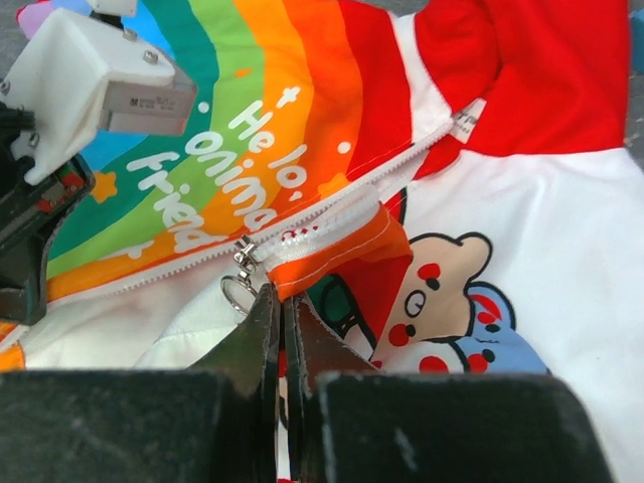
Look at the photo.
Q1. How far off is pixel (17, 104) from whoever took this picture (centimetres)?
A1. About 16.4 centimetres

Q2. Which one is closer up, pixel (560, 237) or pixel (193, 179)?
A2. Pixel (560, 237)

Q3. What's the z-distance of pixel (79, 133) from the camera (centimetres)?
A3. About 15.5 centimetres

